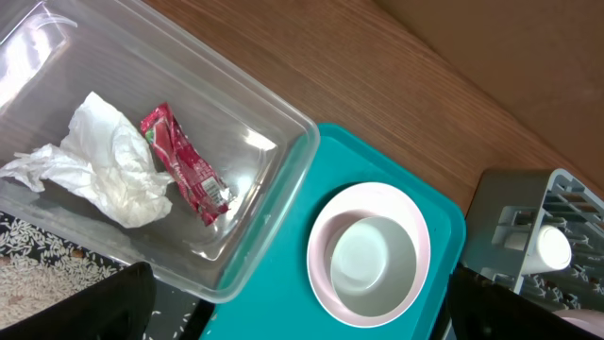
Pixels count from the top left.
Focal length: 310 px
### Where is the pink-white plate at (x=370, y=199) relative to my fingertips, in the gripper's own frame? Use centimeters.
9.0 cm to the right, 14.5 cm down and 28.6 cm forward

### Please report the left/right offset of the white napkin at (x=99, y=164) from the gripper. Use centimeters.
19.1 cm to the left

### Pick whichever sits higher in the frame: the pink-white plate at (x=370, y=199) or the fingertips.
The pink-white plate at (x=370, y=199)

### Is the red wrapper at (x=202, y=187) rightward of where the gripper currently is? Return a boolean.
False

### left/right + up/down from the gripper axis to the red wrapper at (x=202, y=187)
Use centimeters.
10.6 cm to the left and 8.4 cm down

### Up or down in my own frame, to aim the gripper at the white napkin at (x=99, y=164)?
Down

